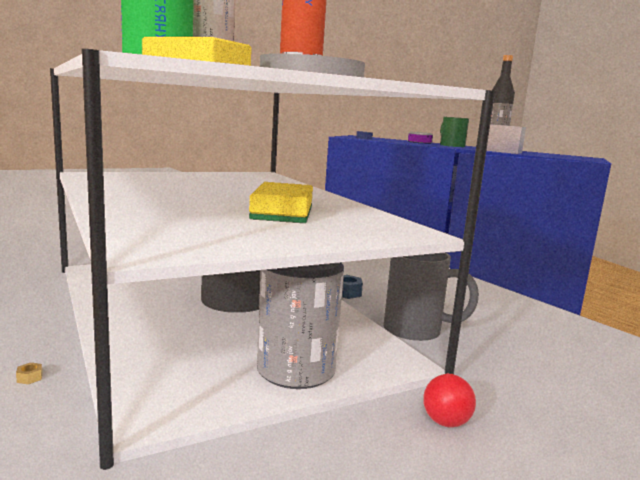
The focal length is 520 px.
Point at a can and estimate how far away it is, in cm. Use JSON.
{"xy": [299, 324], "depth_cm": 44.3}
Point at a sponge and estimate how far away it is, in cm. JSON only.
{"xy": [281, 202], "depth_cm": 49.8}
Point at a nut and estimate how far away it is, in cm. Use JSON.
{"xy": [352, 287], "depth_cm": 71.0}
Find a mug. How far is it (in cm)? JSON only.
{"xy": [421, 296], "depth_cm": 58.4}
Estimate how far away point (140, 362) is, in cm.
49.0
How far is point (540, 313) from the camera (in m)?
0.708
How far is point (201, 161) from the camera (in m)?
3.905
